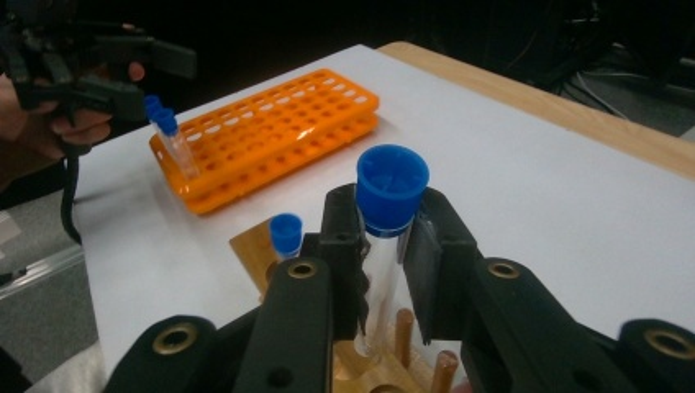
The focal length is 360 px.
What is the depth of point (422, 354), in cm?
24.6
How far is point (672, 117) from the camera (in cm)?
145.1
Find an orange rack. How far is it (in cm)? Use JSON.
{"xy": [274, 131], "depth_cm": 38.4}
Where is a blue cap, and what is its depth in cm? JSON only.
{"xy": [392, 167], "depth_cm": 7.2}
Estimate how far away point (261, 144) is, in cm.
37.3
